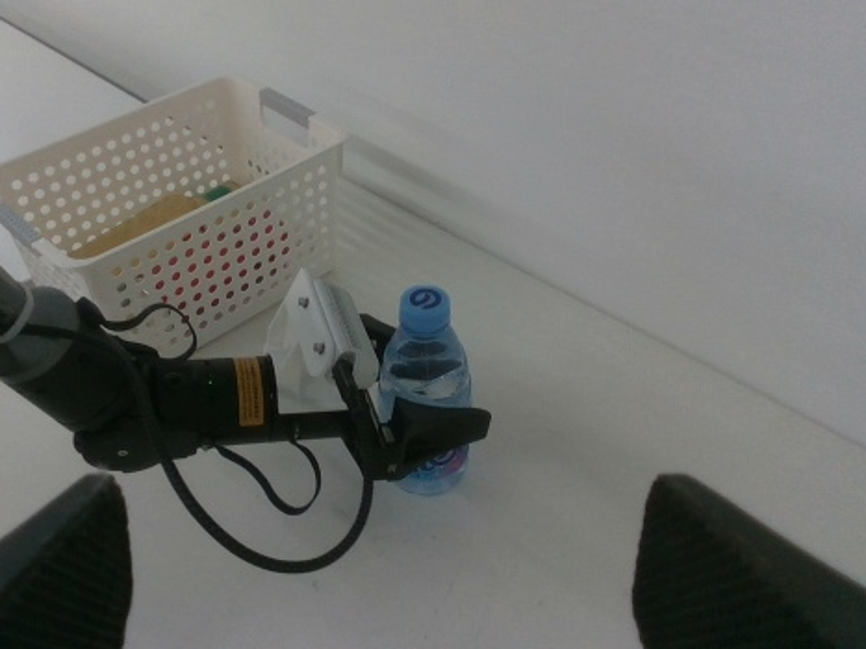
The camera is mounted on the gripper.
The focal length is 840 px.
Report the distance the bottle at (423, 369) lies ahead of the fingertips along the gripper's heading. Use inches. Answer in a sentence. I'd say 14.7in.
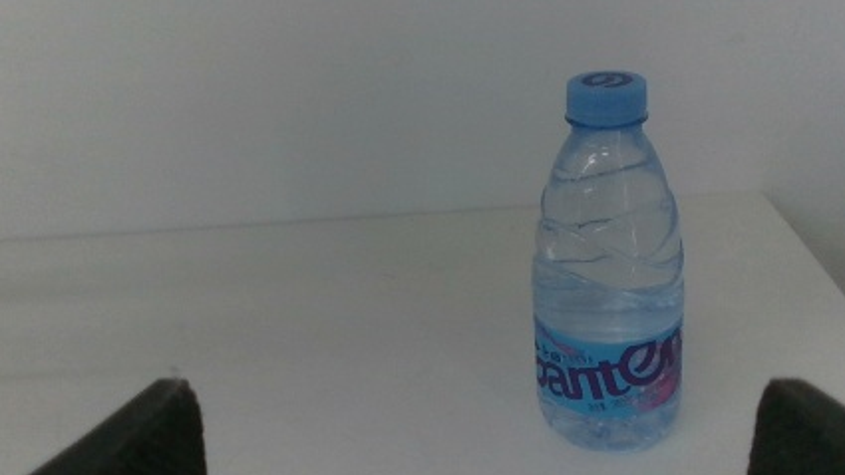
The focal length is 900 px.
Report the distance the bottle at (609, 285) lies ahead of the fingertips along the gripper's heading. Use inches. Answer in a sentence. I'd say 9.4in.
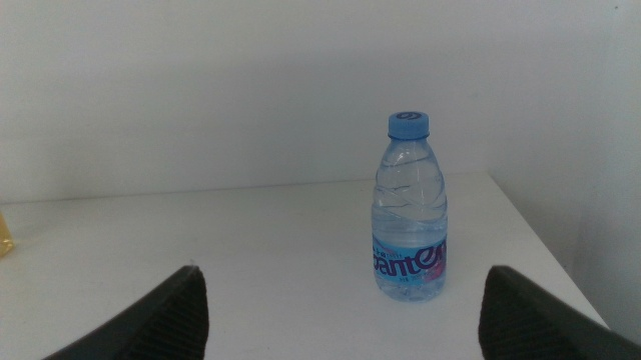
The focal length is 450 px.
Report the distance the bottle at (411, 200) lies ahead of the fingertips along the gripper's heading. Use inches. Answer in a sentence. I'd say 9.4in.
